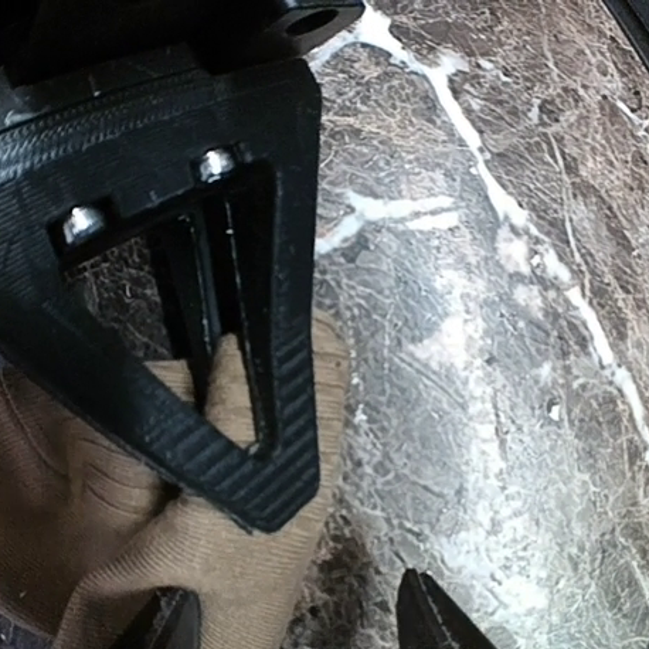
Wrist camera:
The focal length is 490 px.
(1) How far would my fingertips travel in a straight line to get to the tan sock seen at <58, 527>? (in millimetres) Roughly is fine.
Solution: 61 mm
